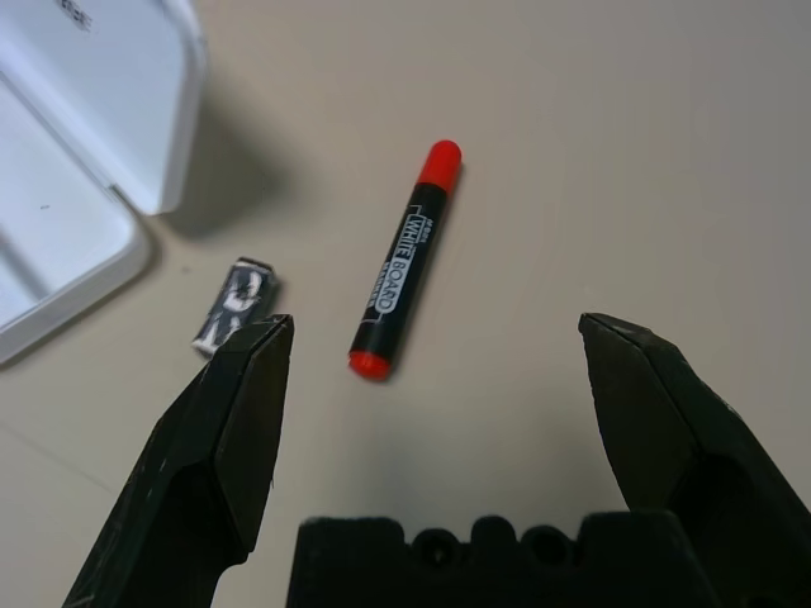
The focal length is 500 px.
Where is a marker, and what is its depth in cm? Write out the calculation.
Location: (393, 298)
Edges: (389, 252), (425, 265)
Size in the image = sqrt((425 - 389)**2 + (265 - 252)**2) = 38 px
Real size ~ 1.6 cm
Depth = focal length * real size / size in the image = 500 * 1.6 / 38 = 21.1 cm
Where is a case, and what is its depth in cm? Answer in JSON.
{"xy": [103, 76], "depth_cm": 19.1}
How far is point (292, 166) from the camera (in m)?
0.239
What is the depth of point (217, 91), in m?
0.250
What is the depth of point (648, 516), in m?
0.063
